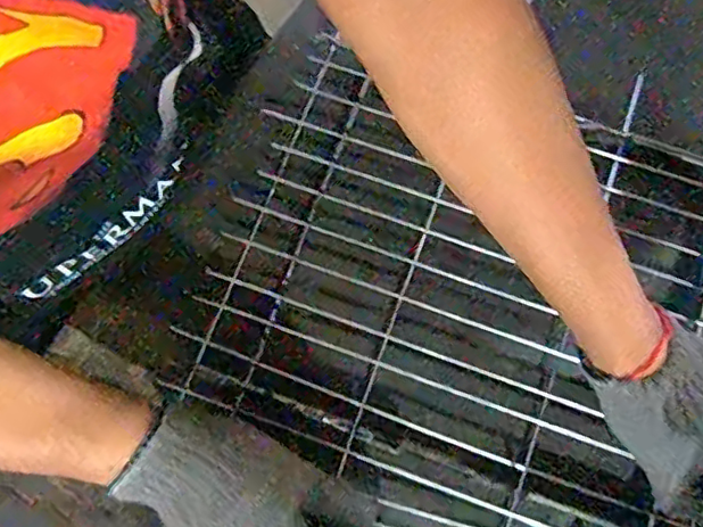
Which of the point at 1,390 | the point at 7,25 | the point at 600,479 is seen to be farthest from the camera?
the point at 600,479

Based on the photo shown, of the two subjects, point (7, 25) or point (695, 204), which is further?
point (695, 204)

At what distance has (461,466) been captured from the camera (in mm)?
425

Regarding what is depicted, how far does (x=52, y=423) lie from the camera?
0.35 m

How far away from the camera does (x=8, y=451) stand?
1.141 feet

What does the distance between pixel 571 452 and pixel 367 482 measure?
0.445 ft

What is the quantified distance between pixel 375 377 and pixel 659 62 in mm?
521

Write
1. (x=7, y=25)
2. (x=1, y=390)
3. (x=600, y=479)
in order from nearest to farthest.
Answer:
1. (x=7, y=25)
2. (x=1, y=390)
3. (x=600, y=479)

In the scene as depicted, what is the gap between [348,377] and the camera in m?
0.44

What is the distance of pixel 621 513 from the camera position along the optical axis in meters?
0.40

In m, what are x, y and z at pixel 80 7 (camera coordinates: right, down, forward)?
(-0.090, -0.085, 0.215)

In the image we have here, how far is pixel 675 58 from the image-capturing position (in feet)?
2.23

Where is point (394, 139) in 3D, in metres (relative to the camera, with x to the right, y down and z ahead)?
(0.033, -0.094, 0.476)

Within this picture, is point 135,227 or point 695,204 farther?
point 695,204

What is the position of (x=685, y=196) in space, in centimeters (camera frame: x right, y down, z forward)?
(24.4, -4.9, 44.9)

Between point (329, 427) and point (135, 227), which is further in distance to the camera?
point (329, 427)

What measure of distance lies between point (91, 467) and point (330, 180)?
243 mm

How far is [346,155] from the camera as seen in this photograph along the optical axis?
47.9 centimetres

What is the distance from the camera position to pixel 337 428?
0.43m

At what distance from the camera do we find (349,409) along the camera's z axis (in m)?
0.43

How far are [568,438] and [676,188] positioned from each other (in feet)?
0.65

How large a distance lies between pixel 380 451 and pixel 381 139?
22.4 centimetres

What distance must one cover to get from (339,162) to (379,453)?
210mm
